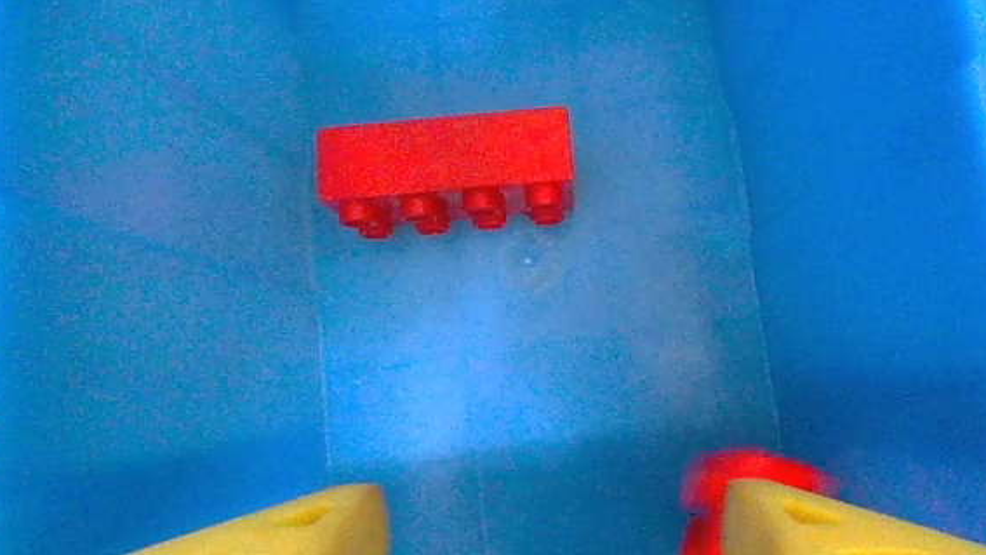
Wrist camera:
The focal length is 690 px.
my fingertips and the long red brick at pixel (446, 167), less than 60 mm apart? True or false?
False.

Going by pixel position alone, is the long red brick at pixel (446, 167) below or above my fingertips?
Above.

